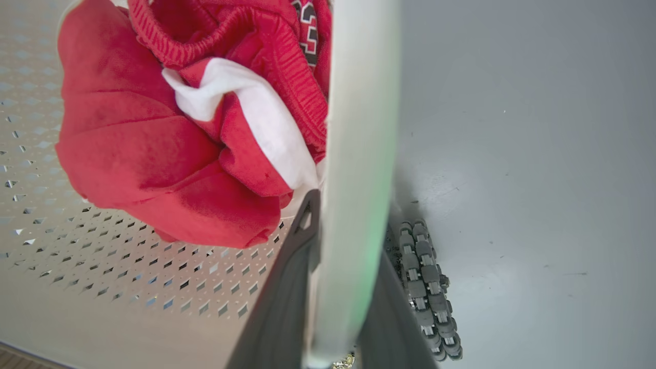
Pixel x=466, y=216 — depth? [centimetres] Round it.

The depth is 43 centimetres.

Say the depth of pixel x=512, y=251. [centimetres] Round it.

It's roughly 44 centimetres from the lens.

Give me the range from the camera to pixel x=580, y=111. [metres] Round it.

Depth: 0.33 metres.

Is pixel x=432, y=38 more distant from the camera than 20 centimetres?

Yes

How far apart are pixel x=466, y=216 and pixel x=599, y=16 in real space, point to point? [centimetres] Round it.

Best guess: 32 centimetres.

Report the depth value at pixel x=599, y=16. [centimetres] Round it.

The camera is 29 centimetres from pixel x=599, y=16.

